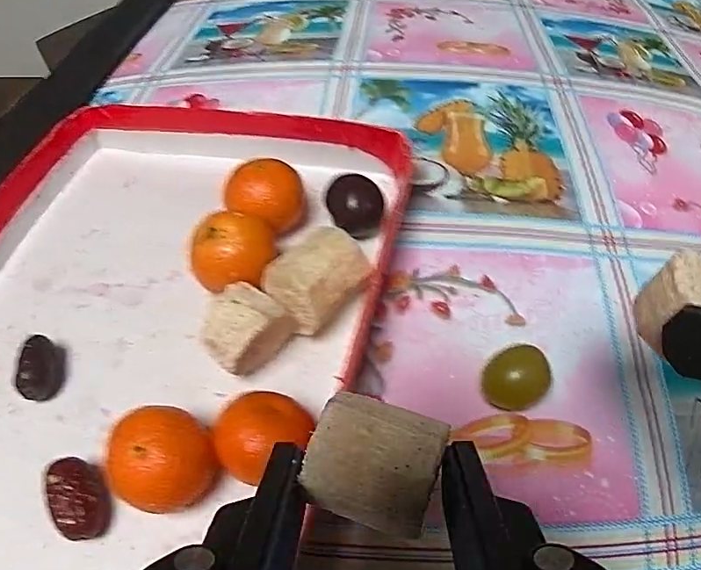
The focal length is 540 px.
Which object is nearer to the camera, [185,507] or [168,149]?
[185,507]

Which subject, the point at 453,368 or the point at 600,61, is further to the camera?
the point at 600,61

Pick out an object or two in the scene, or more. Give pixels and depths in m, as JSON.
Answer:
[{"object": "oranges", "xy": [161, 458], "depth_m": 0.152}, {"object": "table", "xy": [574, 198], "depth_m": 0.268}]

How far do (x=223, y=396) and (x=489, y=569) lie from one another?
14.1cm

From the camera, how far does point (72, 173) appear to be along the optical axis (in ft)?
0.957

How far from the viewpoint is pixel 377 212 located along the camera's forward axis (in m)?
0.238

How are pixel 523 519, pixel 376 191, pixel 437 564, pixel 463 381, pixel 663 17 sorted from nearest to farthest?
pixel 523 519 → pixel 437 564 → pixel 463 381 → pixel 376 191 → pixel 663 17

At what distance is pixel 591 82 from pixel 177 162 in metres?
0.285

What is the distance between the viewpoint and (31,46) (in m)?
1.344

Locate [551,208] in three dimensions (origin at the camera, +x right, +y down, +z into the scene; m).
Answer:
(0.103, -0.040, 0.264)

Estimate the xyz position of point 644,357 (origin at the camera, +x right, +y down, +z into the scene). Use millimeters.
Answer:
(126, 30, 206)

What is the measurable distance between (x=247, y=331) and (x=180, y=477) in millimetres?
55

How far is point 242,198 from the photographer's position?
0.756 feet

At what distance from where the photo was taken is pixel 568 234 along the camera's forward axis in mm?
253

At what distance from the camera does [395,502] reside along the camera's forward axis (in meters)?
0.104

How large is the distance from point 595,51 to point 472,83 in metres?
0.137

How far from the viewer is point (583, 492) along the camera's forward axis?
172 millimetres

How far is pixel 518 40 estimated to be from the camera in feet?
1.264
